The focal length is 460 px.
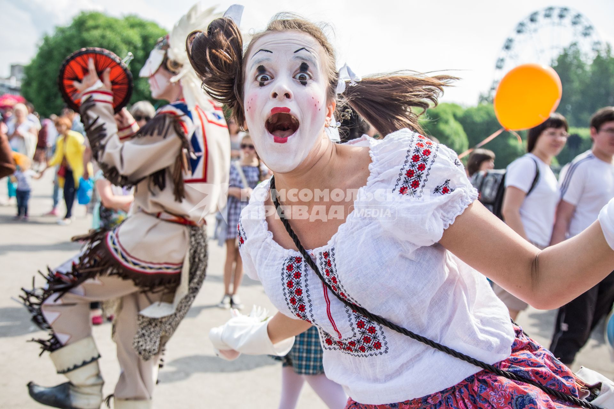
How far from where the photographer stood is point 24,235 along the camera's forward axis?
6504mm

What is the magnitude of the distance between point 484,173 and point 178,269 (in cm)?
296

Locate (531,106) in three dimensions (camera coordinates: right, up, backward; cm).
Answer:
(177, 77, -360)

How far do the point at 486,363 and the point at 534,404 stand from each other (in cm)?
16

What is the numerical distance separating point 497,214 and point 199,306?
9.53ft

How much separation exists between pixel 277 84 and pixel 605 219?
931mm

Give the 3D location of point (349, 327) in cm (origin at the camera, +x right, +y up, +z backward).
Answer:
(12, -36, -133)

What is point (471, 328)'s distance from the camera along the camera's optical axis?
1267 millimetres

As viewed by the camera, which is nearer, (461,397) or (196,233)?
(461,397)

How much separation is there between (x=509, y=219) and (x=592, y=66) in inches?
2143

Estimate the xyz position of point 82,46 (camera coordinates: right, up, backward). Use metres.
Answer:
(-13.37, 9.38, -27.17)

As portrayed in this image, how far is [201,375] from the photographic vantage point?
3.21 m

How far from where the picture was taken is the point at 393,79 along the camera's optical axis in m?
1.59

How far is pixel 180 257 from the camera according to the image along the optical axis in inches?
101

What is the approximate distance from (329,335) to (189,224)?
4.63ft

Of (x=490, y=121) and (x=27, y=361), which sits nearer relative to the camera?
(x=27, y=361)

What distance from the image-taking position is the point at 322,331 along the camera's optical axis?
1.48 metres

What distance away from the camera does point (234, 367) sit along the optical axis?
3379 mm

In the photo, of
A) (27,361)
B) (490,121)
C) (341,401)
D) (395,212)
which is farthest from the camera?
(490,121)

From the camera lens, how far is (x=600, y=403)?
1163 millimetres

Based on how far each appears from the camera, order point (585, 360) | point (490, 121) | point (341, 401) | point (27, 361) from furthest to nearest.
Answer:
1. point (490, 121)
2. point (585, 360)
3. point (27, 361)
4. point (341, 401)

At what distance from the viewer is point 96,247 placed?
2.43m

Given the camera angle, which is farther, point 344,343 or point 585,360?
point 585,360
